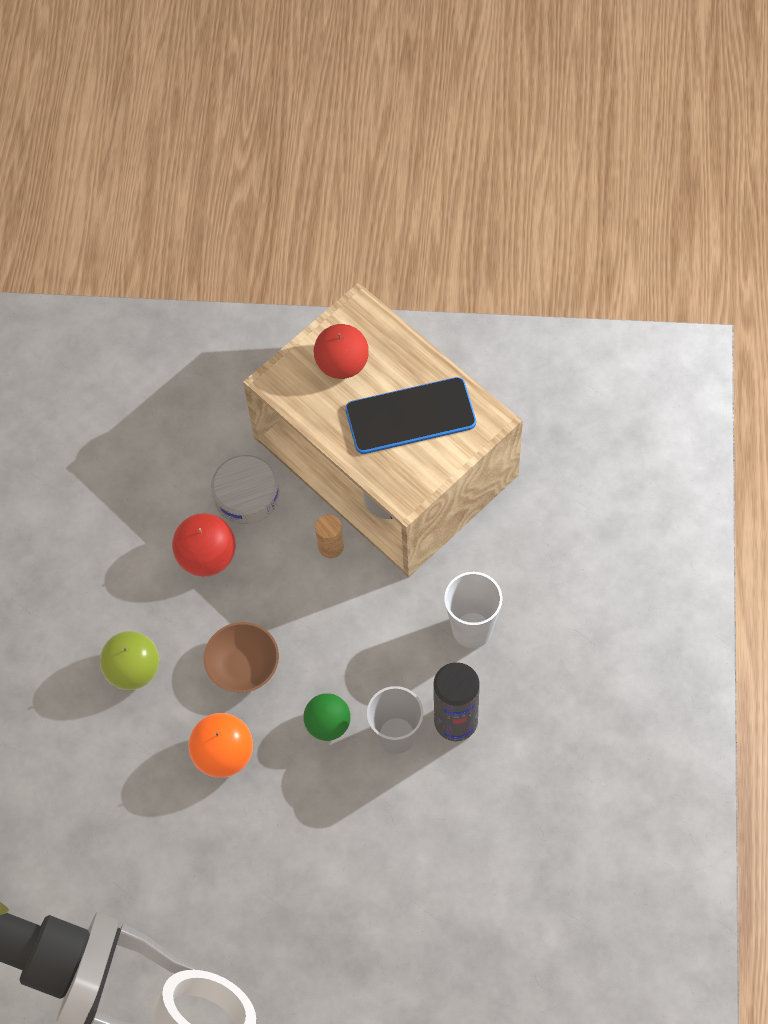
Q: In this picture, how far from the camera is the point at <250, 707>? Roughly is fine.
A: around 2.4 metres
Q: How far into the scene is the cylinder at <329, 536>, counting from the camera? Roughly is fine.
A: around 2.4 metres
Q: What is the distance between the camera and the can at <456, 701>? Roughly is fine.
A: around 2.2 metres
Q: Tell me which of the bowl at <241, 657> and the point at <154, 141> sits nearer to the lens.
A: the bowl at <241, 657>
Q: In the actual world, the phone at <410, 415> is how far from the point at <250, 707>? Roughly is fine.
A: around 0.4 metres
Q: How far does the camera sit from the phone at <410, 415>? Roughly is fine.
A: around 2.4 metres
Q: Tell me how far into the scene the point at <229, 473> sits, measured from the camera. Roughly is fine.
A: around 2.5 metres
